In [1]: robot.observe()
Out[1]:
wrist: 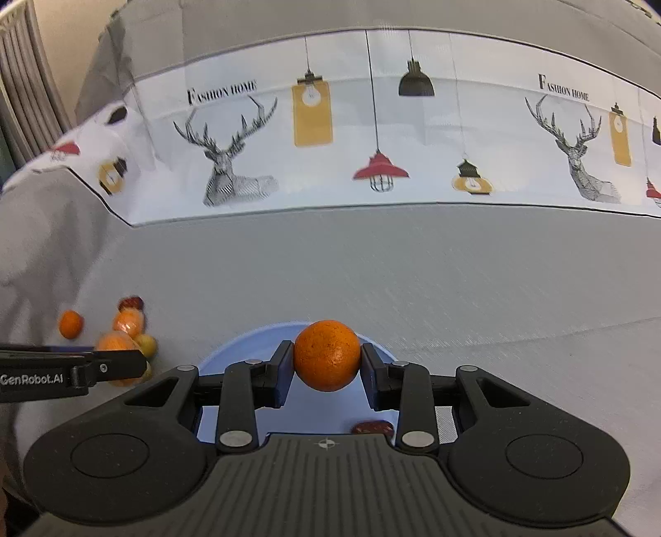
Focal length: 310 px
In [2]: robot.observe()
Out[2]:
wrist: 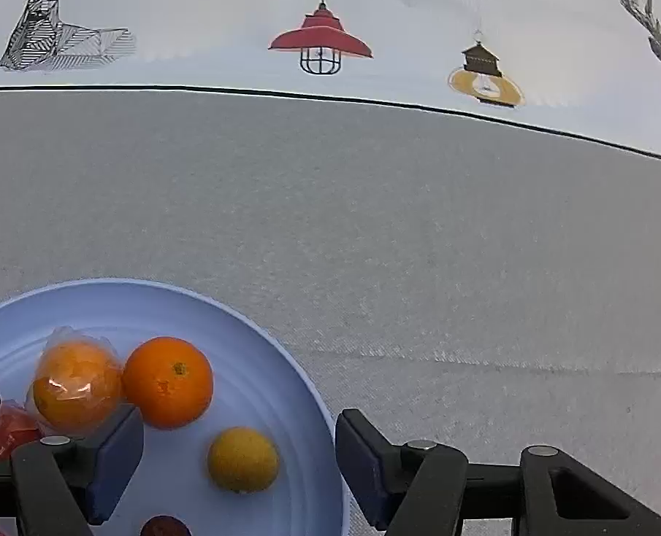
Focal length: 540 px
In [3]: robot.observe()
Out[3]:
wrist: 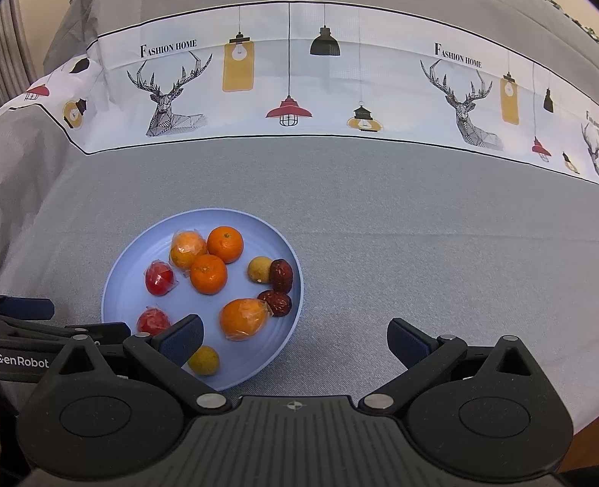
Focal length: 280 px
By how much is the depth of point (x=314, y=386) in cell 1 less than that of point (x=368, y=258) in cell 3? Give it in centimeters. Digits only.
16.7
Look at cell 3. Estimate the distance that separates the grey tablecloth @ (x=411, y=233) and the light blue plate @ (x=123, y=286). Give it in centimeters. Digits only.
33.2
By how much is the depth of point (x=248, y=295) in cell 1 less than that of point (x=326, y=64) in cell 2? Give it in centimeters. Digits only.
8.7
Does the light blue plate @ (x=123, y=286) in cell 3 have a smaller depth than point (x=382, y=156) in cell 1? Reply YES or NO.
YES
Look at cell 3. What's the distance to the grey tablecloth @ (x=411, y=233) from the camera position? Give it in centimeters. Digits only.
32.3
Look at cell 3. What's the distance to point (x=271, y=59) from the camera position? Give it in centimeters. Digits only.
46.5
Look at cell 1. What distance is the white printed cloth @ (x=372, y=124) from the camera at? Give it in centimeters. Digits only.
43.5
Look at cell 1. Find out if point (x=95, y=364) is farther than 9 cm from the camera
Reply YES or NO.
YES
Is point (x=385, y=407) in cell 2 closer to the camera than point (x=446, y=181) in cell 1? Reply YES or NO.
YES
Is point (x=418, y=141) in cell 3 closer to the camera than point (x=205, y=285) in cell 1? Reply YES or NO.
NO
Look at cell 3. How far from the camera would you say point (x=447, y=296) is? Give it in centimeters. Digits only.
27.0
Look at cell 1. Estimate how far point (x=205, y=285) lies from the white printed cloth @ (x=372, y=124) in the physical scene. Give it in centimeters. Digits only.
33.7
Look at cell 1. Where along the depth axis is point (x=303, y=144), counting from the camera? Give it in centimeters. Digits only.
45.3
